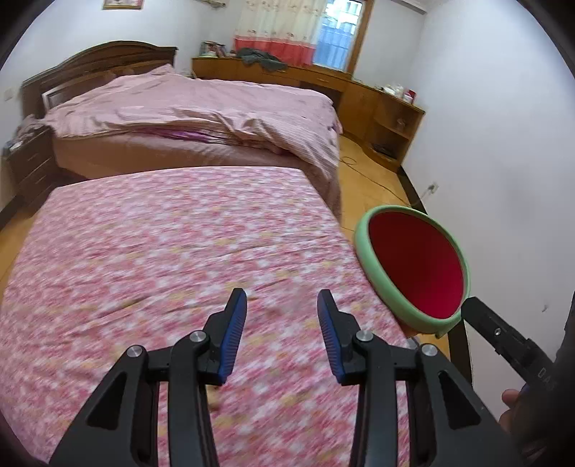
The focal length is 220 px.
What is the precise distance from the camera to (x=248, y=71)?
2.412 meters

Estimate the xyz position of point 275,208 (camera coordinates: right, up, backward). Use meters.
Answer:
(-0.019, 0.039, -0.346)

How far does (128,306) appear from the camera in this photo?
180mm

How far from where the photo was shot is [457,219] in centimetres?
109.1

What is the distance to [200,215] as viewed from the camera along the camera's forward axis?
30.2 cm

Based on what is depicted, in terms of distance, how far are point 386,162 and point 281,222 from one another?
7.673ft

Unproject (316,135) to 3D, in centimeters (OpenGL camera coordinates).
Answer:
(10.2, 34.4, -72.2)

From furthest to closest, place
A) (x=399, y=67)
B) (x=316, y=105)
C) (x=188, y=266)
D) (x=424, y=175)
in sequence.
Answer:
(x=399, y=67) → (x=424, y=175) → (x=316, y=105) → (x=188, y=266)

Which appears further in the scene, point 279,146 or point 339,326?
point 279,146

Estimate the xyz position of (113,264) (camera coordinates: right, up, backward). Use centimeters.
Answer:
(-21.4, -3.6, -20.8)

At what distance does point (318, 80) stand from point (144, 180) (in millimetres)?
2896

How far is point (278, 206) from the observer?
35.1cm

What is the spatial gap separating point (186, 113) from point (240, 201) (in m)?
0.711

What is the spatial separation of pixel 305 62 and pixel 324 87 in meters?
0.540

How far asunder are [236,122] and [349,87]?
237.8 cm

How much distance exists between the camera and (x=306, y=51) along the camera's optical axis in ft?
7.655

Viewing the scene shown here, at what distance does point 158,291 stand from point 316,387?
7.41 inches

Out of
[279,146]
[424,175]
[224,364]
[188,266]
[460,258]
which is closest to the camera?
[224,364]

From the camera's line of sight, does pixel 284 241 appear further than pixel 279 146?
No

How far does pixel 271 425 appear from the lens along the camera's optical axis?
13.4 cm

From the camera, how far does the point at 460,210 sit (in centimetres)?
107.9

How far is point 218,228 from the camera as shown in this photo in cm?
29.0

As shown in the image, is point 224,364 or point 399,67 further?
point 399,67
